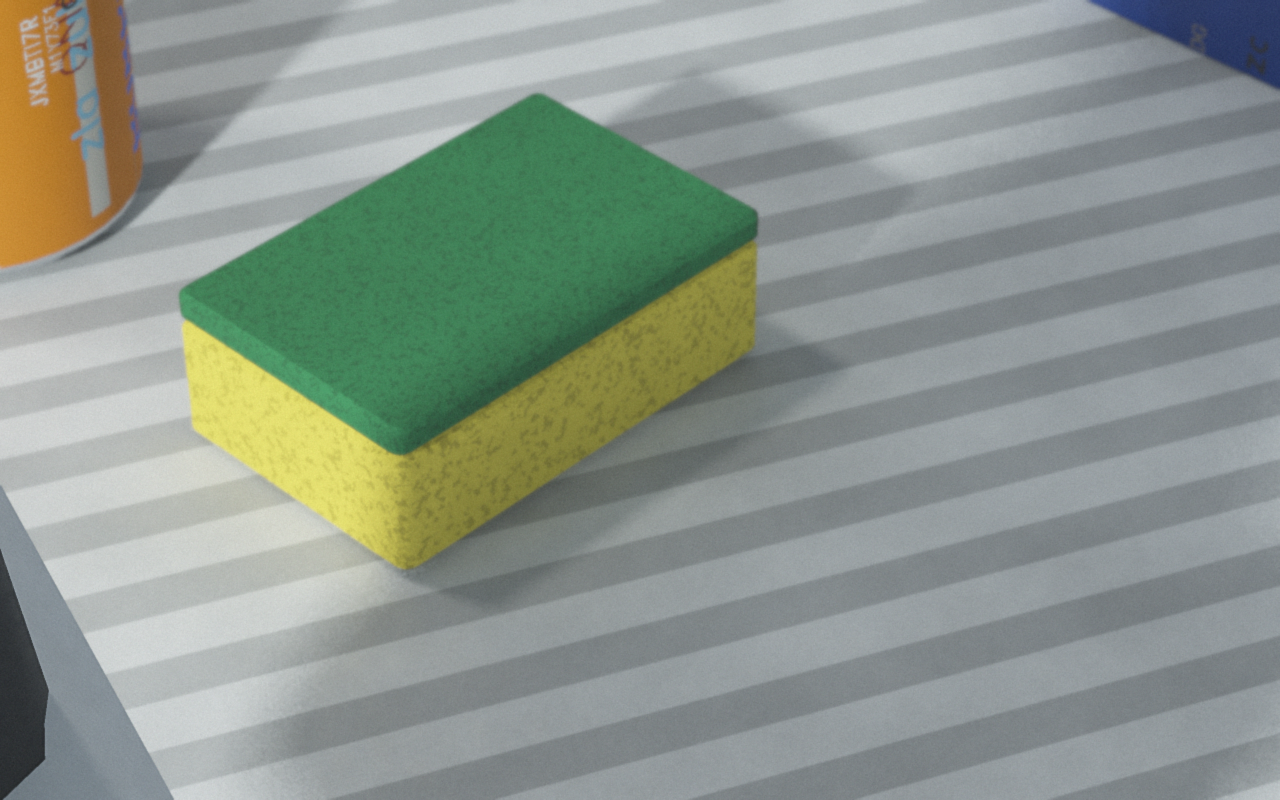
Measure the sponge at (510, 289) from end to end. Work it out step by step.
Actual size: about 9.6 cm
Edge pixels: (244, 462), (690, 174)
Size in pixels = sqrt((690 - 244)^2 + (462 - 174)^2) = 531 px
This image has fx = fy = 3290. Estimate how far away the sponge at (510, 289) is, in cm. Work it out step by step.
Depth = focal length * actual size / size in pixels = 3290 * 9.6 / 531 = 59.5 cm
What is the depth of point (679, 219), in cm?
58.3
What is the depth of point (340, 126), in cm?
66.3
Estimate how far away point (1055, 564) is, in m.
0.559
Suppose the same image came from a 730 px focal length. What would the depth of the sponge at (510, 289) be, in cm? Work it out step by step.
Depth = focal length * actual size / size in pixels = 730 * 9.6 / 531 = 13.2 cm
